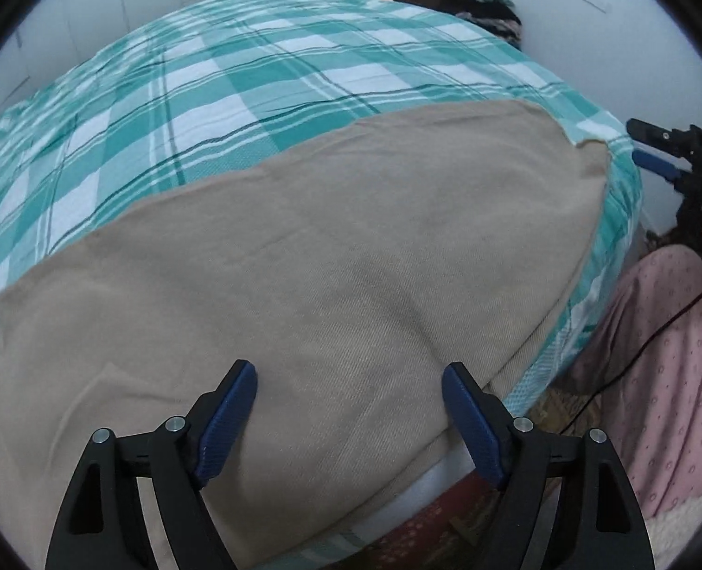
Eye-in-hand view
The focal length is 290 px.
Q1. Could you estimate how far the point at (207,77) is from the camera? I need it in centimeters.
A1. 26.5 centimetres.

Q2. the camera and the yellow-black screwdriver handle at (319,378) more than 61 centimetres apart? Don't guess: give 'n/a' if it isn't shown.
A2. n/a

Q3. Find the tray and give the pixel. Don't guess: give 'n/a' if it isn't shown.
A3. n/a

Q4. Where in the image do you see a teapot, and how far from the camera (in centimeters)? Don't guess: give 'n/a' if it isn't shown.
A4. n/a

